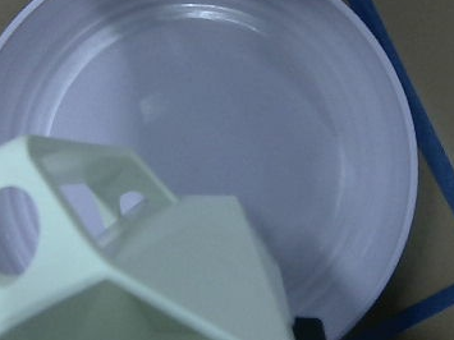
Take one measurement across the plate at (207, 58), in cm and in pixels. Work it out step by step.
True size ≈ 18.9 cm
Edges: (14, 20), (415, 200)
Size in pixels = √((415 − 14)² + (200 − 20)²) = 440 px
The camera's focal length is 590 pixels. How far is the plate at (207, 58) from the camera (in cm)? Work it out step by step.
Depth = focal length × true size ÷ size in pixels = 590 × 18.9 ÷ 440 = 25.3 cm
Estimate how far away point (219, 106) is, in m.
0.276
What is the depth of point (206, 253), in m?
0.174
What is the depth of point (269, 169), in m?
0.281
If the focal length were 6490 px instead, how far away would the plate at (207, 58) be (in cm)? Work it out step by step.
Depth = focal length × true size ÷ size in pixels = 6490 × 18.9 ÷ 440 = 278.8 cm
